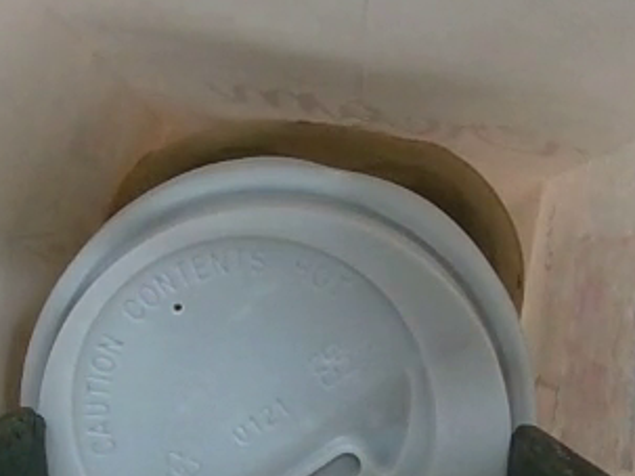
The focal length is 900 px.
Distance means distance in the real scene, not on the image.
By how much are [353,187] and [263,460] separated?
4.6 cm

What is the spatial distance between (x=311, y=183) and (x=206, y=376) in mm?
35

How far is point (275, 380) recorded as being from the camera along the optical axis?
14.4 centimetres

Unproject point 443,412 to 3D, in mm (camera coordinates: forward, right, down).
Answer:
(141, 20, 28)

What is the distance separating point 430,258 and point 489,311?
0.041 feet

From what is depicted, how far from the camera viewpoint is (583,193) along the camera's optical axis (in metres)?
0.179

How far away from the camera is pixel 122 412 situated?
0.142 m

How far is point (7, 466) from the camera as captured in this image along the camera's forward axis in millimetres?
123

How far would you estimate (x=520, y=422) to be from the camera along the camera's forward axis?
0.140 m

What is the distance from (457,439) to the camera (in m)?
0.140

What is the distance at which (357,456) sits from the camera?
14.4 centimetres

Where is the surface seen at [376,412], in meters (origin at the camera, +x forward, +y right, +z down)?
(0.144, 0.010, 0.028)

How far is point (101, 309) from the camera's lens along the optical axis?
0.141m
